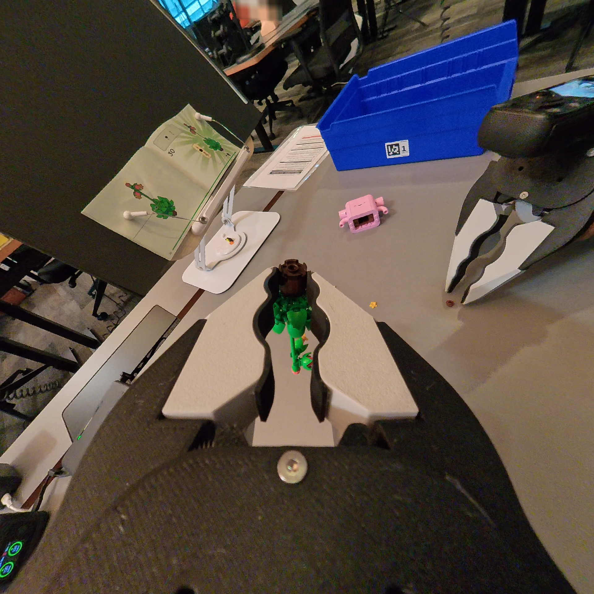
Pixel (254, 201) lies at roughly 63.7 centimeters from the camera.
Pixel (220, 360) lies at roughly 7.8 centimeters from the camera.
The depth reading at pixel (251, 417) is 7.1 centimeters.
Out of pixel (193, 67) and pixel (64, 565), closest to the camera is pixel (64, 565).
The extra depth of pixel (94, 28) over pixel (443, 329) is 4.9 centimeters.
